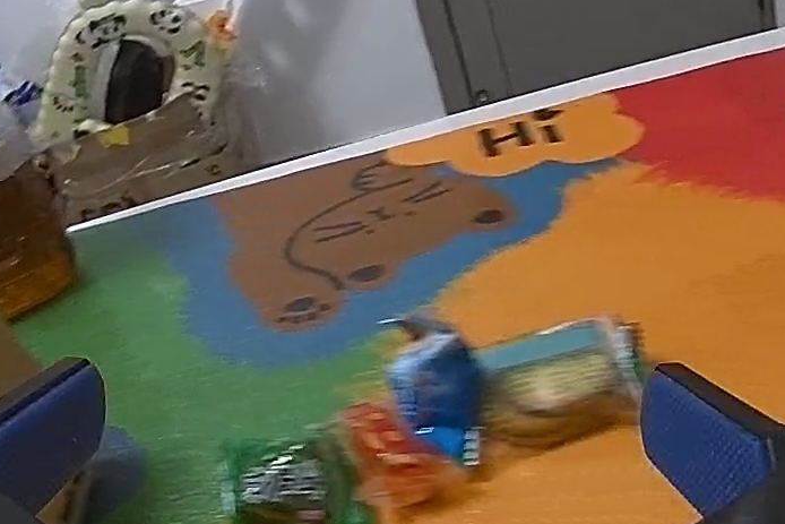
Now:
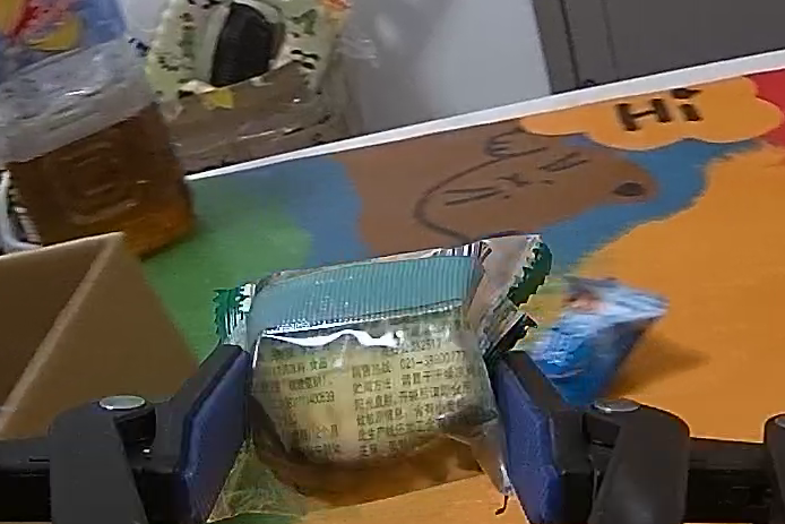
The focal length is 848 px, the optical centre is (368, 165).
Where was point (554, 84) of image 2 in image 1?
[446, 100]
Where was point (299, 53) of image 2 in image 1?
[190, 86]
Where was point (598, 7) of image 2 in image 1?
[486, 19]
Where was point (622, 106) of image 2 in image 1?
[485, 132]
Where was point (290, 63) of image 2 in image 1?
[182, 96]
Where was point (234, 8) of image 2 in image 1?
[124, 45]
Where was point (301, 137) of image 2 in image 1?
[197, 170]
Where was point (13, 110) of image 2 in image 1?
out of view
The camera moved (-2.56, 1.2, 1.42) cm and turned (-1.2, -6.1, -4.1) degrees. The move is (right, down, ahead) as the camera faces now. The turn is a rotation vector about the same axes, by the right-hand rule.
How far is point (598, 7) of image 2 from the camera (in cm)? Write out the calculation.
Match in image 1: (486, 19)
Lens distortion: too large to triangulate
Depth by eye ≈ 188.9 cm
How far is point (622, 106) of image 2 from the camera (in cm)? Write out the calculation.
Match in image 1: (485, 132)
Lens distortion: too large to triangulate
Depth by eye ≈ 51.6 cm
